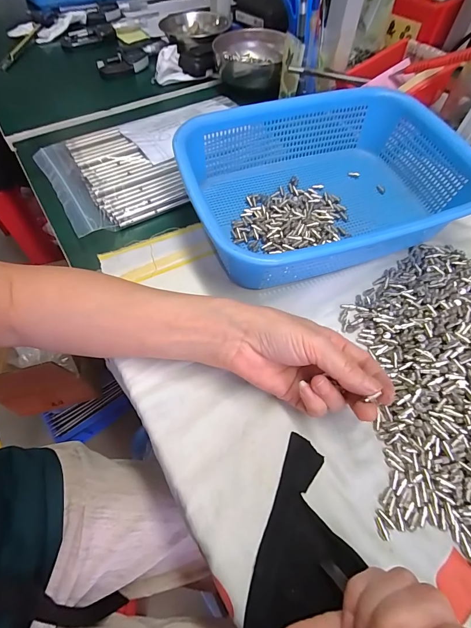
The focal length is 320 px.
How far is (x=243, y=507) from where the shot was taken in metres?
0.221

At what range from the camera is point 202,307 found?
0.801 ft

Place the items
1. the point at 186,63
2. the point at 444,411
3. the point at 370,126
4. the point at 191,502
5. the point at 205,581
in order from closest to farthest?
the point at 191,502
the point at 444,411
the point at 370,126
the point at 205,581
the point at 186,63

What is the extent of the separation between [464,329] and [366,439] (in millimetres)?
127

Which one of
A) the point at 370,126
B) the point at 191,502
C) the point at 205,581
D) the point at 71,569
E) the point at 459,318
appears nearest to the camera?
the point at 191,502

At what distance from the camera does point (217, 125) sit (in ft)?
1.134

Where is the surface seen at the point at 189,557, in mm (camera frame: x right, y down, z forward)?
(-61, 320, 425)

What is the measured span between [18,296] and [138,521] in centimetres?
31.3

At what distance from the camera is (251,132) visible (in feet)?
1.206

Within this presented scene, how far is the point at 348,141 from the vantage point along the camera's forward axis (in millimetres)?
417

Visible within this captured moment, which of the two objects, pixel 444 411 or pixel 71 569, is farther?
pixel 71 569

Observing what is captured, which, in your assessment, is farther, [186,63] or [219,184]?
[186,63]

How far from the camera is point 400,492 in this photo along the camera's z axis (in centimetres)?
22.9

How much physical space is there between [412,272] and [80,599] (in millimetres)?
518

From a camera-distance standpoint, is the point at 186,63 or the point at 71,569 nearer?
the point at 71,569

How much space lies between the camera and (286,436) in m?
0.248

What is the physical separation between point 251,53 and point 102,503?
70.8 cm

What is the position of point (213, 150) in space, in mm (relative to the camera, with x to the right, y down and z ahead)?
(-25, -186, 364)

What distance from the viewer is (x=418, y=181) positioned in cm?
38.5

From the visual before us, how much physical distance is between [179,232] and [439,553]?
0.349 meters

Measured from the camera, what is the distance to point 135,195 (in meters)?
0.377

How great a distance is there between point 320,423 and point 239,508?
86 millimetres

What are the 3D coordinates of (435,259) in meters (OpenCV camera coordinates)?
(0.206, -0.057, 0.338)
